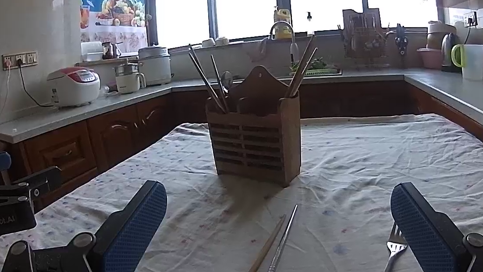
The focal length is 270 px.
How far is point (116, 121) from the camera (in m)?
1.199
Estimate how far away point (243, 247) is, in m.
0.268
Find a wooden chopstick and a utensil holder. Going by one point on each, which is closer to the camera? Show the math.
Wooden chopstick: at (257, 261), depth ~ 24.4 cm
Utensil holder: at (253, 146), depth ~ 42.2 cm
Comparison: 24.4 < 42.2
Answer: wooden chopstick
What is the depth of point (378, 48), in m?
1.660
